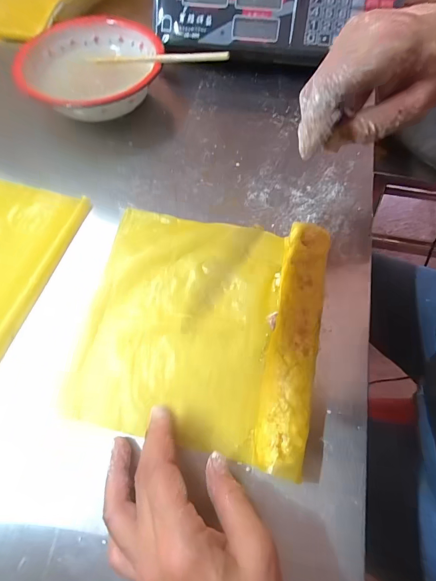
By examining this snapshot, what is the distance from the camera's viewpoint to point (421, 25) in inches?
7.08

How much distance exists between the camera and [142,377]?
0.857ft

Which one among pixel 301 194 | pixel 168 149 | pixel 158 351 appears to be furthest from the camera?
pixel 168 149

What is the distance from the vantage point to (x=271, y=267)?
300mm

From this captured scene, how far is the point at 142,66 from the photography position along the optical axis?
0.374m

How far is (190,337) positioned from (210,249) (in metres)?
0.092

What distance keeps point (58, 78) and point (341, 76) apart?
358 millimetres

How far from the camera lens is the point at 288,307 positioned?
0.256 metres

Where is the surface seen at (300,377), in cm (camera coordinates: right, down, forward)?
(6.2, 6.5, 23.3)

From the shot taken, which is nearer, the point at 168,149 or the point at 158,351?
the point at 158,351

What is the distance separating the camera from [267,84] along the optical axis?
1.402ft

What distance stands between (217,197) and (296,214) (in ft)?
0.286

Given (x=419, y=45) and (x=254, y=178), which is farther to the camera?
(x=254, y=178)

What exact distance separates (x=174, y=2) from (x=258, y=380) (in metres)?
0.489

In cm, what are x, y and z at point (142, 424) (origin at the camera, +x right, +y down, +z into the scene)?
(-6.0, 10.6, 24.3)

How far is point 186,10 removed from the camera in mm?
406

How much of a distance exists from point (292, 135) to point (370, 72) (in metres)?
0.211

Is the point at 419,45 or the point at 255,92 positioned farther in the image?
the point at 255,92

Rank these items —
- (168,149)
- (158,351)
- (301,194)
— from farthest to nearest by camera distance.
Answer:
1. (168,149)
2. (301,194)
3. (158,351)

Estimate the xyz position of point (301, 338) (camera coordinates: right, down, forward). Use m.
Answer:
(0.066, 0.038, 0.245)

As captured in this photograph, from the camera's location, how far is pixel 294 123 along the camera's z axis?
39.3cm

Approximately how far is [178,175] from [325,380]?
370 millimetres

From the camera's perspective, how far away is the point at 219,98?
41.5 centimetres
